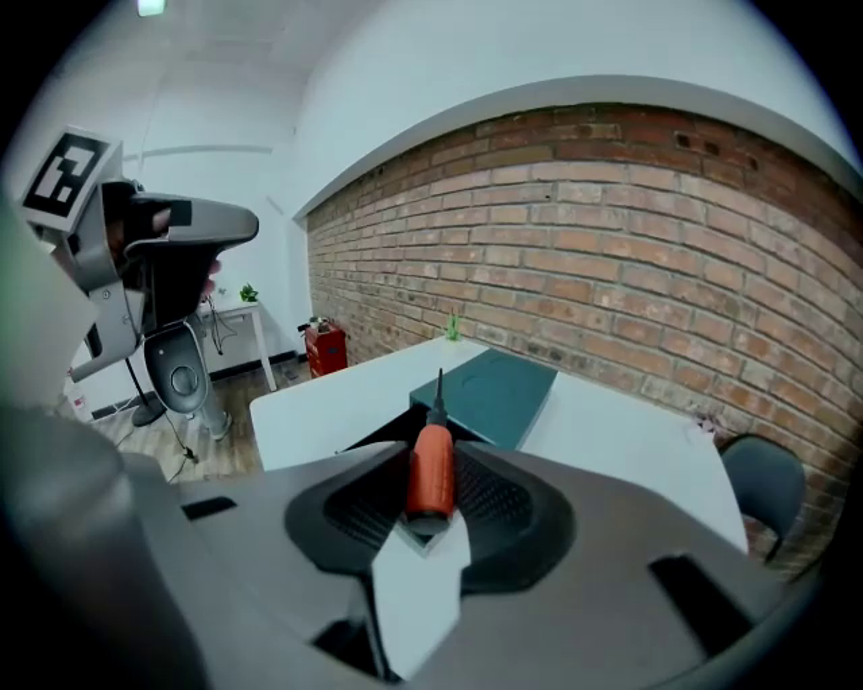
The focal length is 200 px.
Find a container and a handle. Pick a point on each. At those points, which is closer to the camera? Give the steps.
Container: at (494, 391), depth ≈ 27.6 cm
Handle: at (432, 471), depth ≈ 9.7 cm
Comparison: 9.7 < 27.6
Closer: handle
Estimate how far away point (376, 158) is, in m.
0.627
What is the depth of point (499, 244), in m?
0.516
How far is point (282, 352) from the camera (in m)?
1.776
